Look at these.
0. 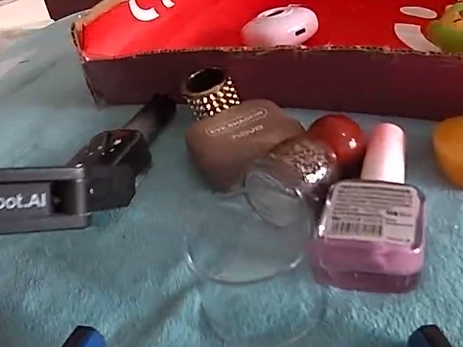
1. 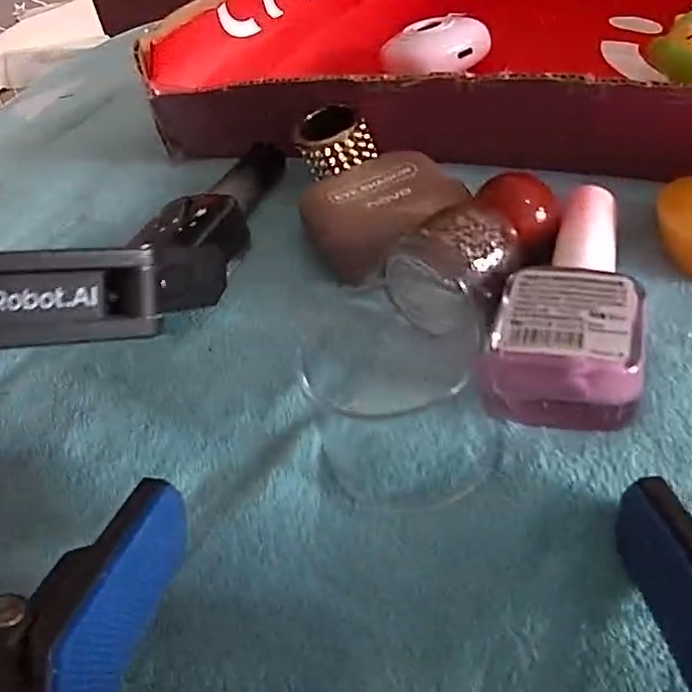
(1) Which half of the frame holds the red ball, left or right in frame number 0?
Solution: right
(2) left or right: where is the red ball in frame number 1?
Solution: right
